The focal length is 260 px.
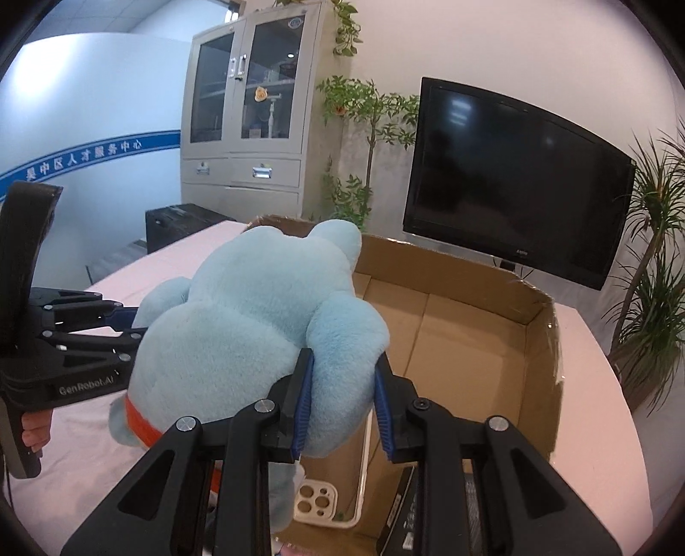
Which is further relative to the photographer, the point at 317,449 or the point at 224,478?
the point at 317,449

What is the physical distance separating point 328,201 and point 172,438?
4.404 ft

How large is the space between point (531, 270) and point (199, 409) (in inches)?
57.96

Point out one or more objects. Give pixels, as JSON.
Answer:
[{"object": "clear phone case", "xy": [329, 501]}]

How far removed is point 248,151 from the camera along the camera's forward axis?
103.5 centimetres

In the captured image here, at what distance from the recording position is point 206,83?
947 millimetres

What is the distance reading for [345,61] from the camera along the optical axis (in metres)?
0.95

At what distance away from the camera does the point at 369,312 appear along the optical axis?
0.389ft

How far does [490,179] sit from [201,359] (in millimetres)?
1115

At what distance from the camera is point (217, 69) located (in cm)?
89.9

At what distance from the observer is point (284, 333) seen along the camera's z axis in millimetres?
118

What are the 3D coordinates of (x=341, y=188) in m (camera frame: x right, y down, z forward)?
(0.013, -0.489, 1.335)

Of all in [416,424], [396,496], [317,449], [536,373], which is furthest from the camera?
[536,373]

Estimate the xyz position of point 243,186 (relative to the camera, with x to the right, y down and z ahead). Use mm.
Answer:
(-447, -439, 1116)

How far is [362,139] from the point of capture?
1210 millimetres

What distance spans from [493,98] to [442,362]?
3.391ft

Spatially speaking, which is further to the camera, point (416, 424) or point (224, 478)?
point (416, 424)

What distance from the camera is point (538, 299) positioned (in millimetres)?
294
